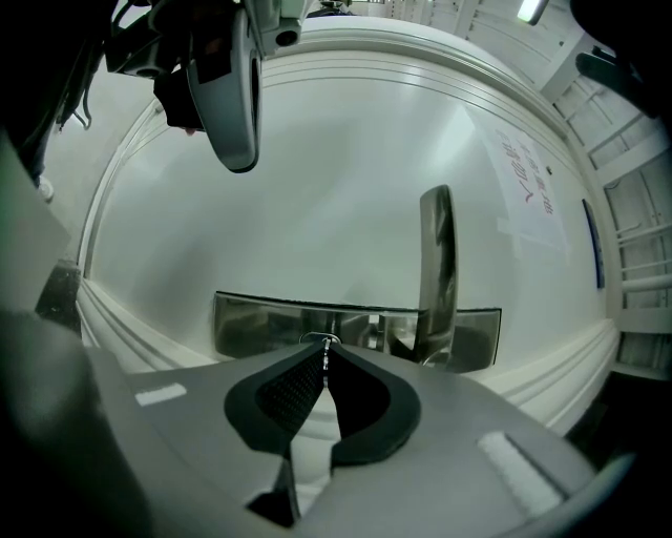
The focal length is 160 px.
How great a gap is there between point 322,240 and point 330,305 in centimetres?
6.8

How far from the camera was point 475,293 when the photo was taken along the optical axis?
0.476ft

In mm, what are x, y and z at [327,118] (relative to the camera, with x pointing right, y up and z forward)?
(-11, 220, 189)

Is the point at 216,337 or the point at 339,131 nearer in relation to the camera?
the point at 216,337

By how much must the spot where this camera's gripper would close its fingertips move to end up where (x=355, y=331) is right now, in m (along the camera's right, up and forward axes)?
(0.027, -0.011, 0.035)

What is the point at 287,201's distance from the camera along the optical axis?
17.3cm

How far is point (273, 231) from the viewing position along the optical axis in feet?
0.557

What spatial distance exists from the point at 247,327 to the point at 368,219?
0.174 metres

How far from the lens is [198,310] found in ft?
0.531

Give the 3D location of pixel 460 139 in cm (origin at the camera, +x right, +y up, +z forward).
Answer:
(19.9, 19.7, 17.0)

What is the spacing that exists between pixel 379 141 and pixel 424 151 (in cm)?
6.3

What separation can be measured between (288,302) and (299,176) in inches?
5.85

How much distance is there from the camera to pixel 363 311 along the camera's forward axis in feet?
0.484

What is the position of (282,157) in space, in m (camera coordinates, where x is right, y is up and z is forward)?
(-0.069, 0.143, 0.182)

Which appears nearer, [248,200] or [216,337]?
[216,337]

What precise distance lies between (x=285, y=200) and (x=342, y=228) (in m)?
0.077

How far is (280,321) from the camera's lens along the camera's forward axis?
0.148m

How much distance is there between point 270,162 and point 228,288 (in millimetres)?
170

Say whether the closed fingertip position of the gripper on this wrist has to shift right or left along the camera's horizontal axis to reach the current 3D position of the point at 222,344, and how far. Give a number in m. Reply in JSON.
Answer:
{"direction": "left", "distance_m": 0.123}

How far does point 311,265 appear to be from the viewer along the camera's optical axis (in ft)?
0.535

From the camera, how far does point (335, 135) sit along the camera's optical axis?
0.598 ft

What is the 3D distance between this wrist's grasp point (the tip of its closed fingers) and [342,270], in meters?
0.073

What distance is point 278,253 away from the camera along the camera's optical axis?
0.166 metres

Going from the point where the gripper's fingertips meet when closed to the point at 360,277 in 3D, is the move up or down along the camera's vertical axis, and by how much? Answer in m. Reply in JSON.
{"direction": "up", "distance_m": 0.039}
